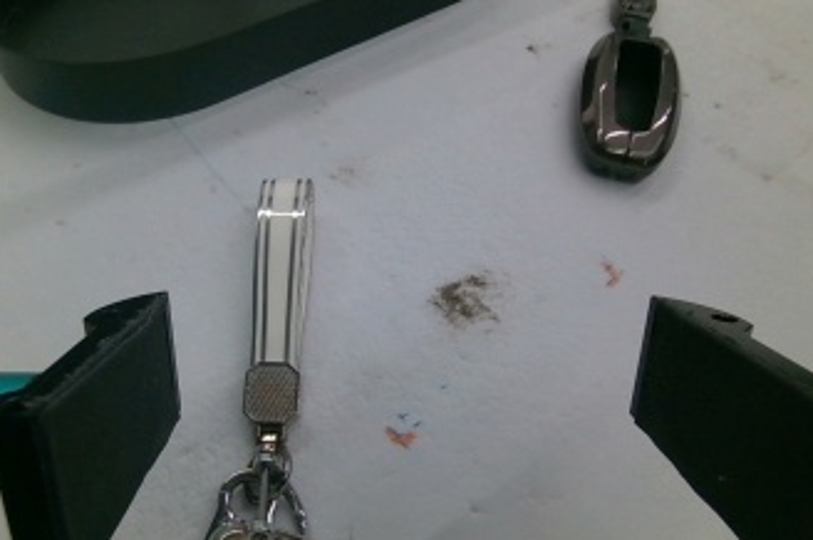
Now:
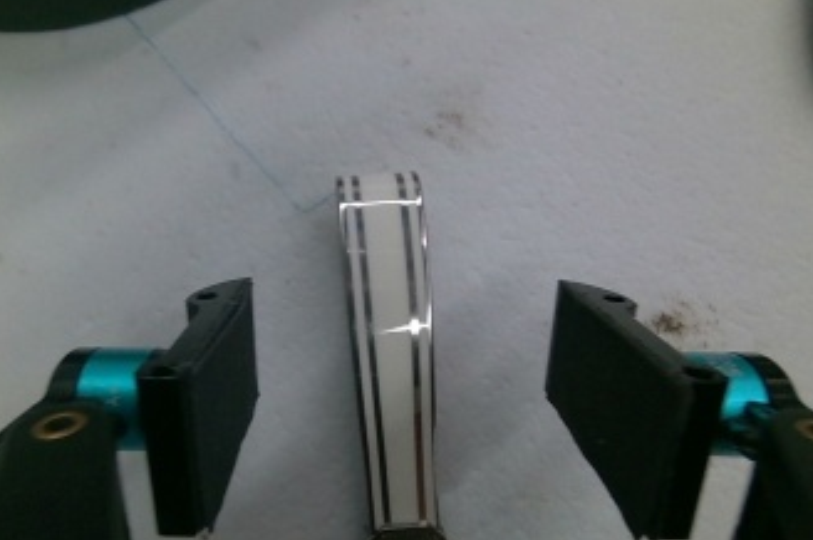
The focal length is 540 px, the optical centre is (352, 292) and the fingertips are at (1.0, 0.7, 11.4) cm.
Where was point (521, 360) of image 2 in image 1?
[373, 295]
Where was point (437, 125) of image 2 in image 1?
[338, 173]
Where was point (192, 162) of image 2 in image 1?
[188, 184]
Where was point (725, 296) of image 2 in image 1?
[515, 268]
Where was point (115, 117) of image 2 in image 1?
[149, 162]
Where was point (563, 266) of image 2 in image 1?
[408, 247]
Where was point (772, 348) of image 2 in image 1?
[547, 299]
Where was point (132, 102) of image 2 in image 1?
[161, 156]
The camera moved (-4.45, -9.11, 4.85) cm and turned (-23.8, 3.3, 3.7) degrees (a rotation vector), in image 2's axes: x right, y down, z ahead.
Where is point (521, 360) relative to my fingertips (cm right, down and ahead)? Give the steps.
Match in image 1: (373, 295)
Lens distortion: small
Without the rotation = (373, 295) rotated by (23.8, -3.3, -3.7) degrees = (334, 57)
Shift in y = 57 - 360 = -303 px
Pixels from centre = 57 - 292 = -235 px
Depth = (focal length * move down - pixels from centre * move ahead) / shift = (540 * (-9.11) - (-235) * 4.85) / (-303) = (-4919.4 - (-1139.75)) / (-303) = -3779.65 / (-303) = 12.5 cm
Right of the camera = (x - centre x) * depth / focal length = (521 - 352) * 12.5 / 540 = 3.9 cm
Down from the camera = (y - centre y) * depth / focal length = (360 - 292) * 12.5 / 540 = 1.6 cm
From the fingertips = (right, down, depth) - fingertips = (3.9, 1.6, 12.5) - (1.0, 0.7, 11.4) = (2.9, 0.9, 1.1) cm
Between the fingers? maybe
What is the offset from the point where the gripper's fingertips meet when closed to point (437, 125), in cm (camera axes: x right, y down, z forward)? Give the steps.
Match in image 1: (338, 173)
Lens distortion: small
Without the rotation = (338, 173) rotated by (23.8, -3.3, -3.7) degrees = (282, -102)
Shift in y = -102 - 125 = -227 px
Pixels from centre = -102 - 292 = -394 px
Depth = (focal length * move down - pixels from centre * move ahead) / shift = (540 * (-9.11) - (-394) * 4.85) / (-227) = (-4919.4 - (-1910.9)) / (-227) = -3008.5 / (-227) = 13.3 cm
Right of the camera = (x - centre x) * depth / focal length = (437 - 352) * 13.3 / 540 = 2.1 cm
Down from the camera = (y - centre y) * depth / focal length = (125 - 292) * 13.3 / 540 = -4.1 cm
From the fingertips = (right, down, depth) - fingertips = (2.1, -4.1, 13.3) - (1.0, 0.7, 11.4) = (1.1, -4.8, 1.9) cm
Between the fingers? no
